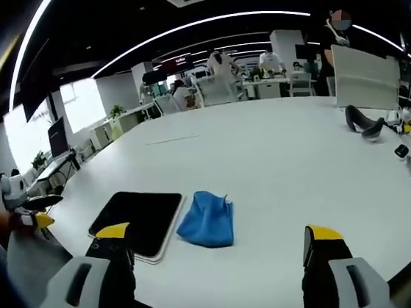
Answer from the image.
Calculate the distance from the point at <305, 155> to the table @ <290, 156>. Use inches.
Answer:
About 1.7 in
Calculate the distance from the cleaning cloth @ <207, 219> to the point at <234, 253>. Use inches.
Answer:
About 2.8 in
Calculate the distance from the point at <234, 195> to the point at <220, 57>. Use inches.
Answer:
About 94.5 in
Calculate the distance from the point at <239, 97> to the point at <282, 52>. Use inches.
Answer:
About 159.1 in
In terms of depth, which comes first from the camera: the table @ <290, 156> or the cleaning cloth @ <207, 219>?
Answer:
The cleaning cloth
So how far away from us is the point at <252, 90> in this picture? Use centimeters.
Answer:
About 277.7 cm
